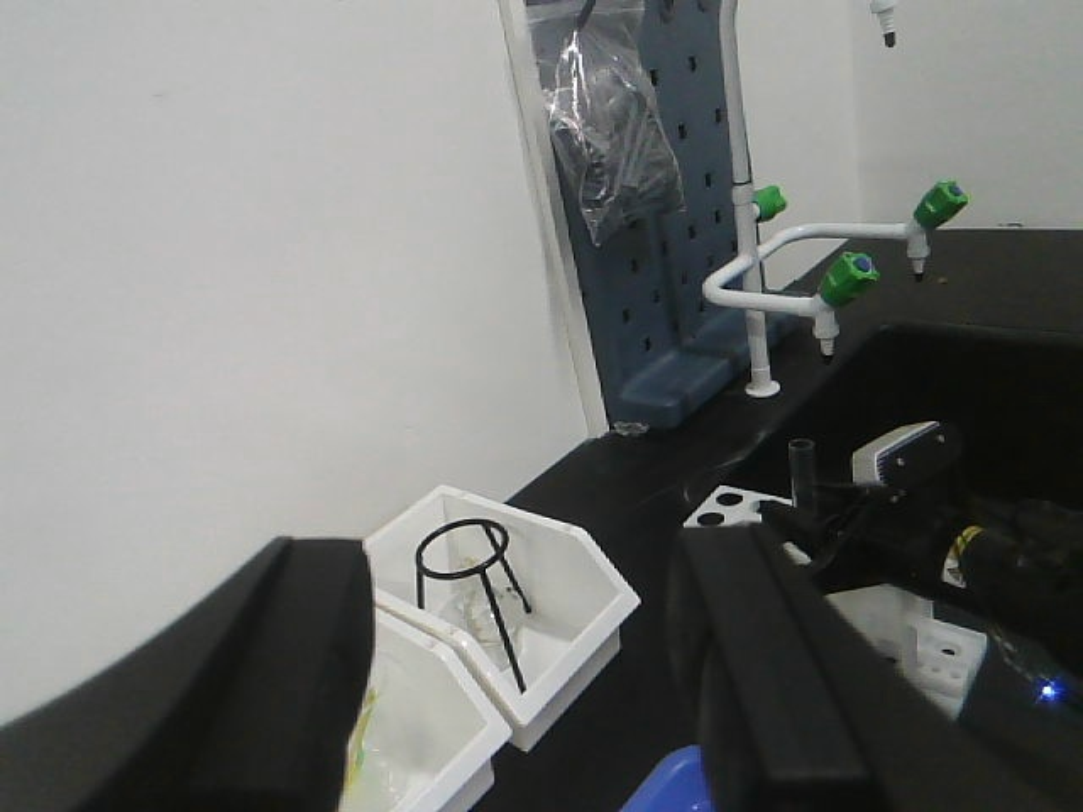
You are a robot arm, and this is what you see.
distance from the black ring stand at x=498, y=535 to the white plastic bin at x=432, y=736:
18.7 cm
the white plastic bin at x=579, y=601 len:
23.1 cm
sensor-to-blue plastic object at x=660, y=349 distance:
113.9 cm
